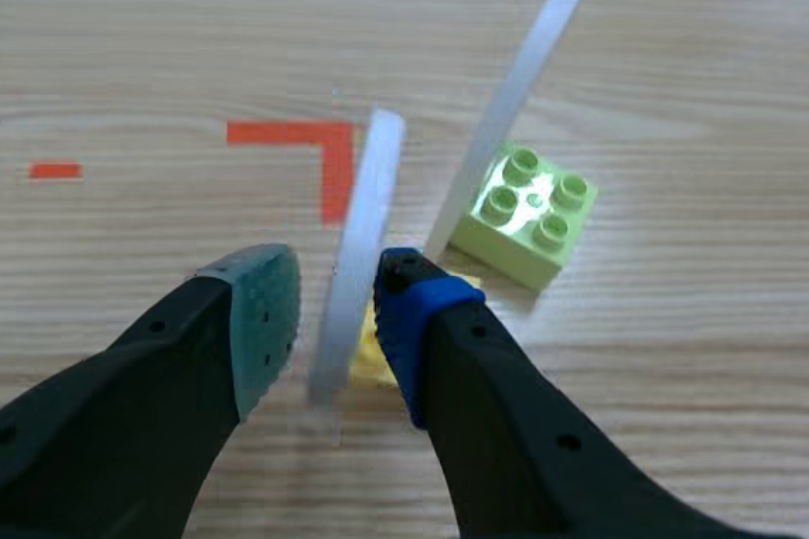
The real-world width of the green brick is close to three centimetres.
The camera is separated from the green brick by sixteen centimetres.
